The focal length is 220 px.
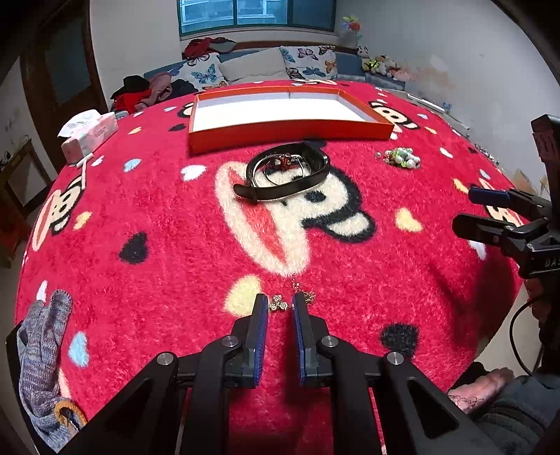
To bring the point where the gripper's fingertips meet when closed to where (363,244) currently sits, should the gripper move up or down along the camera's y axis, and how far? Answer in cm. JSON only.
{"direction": "up", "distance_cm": 3.4}

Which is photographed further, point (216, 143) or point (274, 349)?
point (216, 143)

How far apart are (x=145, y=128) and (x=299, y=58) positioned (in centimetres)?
185.4

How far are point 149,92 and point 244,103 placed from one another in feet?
4.30

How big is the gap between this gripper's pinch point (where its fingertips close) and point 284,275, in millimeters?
20

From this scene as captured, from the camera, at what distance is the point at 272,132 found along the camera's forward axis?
0.24 meters

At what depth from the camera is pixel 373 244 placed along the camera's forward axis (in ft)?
0.53

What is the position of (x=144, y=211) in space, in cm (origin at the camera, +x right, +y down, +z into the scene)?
(-13.4, -3.1, 18.0)

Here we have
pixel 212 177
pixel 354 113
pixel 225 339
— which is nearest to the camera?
pixel 225 339

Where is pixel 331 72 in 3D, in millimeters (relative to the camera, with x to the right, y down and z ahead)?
(499, -1682, 1593)

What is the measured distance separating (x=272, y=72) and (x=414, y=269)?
2013mm

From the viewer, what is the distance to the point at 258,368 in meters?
0.07

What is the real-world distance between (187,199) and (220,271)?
3.44 inches

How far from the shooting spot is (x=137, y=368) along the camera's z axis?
0.332 ft

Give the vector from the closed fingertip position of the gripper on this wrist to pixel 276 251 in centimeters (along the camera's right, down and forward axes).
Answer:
(-0.3, -2.9, 2.6)

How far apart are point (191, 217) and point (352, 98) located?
0.38 metres

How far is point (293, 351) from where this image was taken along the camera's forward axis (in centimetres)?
11.6

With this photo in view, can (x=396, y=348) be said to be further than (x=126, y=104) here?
No

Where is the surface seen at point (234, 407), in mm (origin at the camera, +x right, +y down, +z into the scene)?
(-26, 94, 95)

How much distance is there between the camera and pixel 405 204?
0.19 m

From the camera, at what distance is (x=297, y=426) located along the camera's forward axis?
0.09m

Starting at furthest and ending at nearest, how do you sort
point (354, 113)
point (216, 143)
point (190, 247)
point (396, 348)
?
point (354, 113), point (216, 143), point (190, 247), point (396, 348)

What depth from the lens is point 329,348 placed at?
71 mm

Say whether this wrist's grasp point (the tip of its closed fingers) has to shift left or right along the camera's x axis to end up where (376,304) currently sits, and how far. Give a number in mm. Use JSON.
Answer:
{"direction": "right", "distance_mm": 66}

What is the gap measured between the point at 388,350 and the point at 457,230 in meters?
0.10

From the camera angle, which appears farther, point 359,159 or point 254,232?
point 359,159

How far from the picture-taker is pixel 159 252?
0.502 ft
